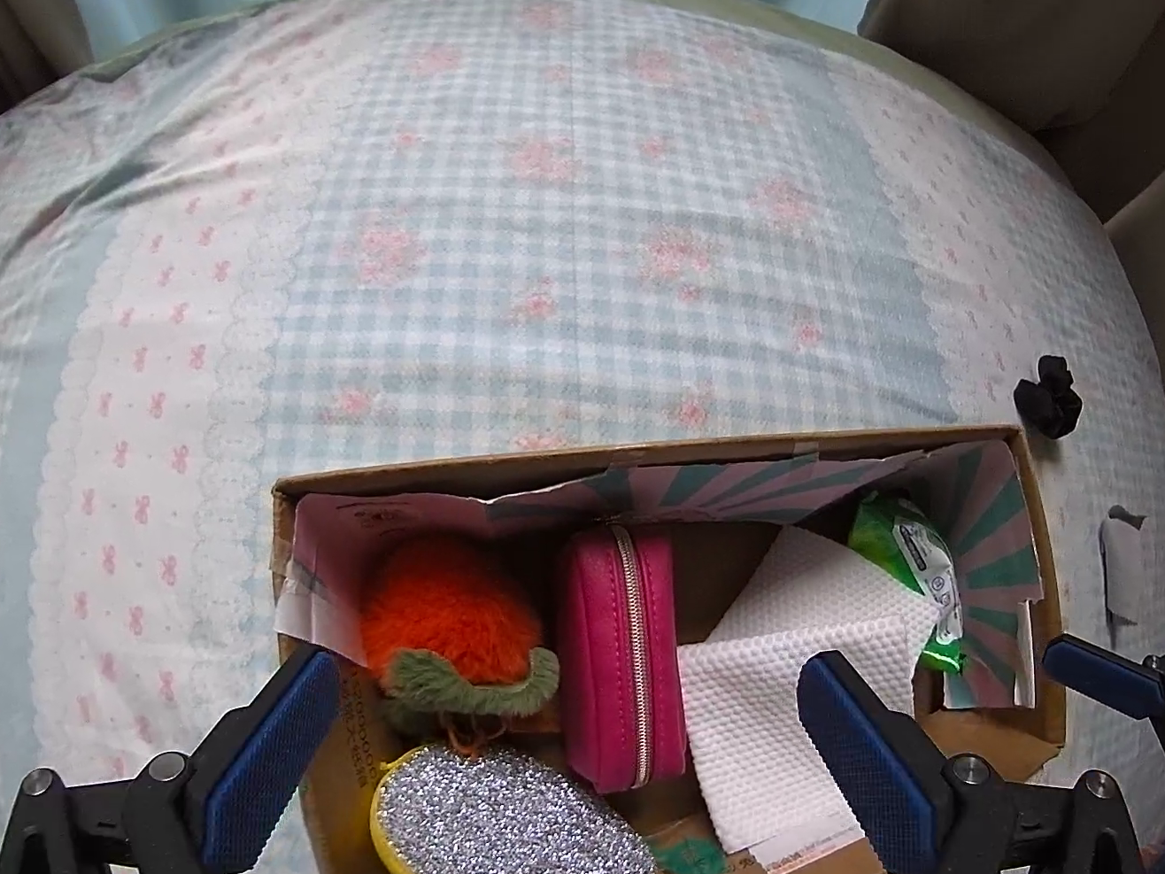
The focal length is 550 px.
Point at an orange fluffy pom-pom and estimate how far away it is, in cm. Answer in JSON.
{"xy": [440, 592], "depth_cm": 19.2}
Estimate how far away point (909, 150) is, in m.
0.377
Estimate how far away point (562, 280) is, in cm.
29.6
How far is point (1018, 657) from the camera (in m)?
0.203
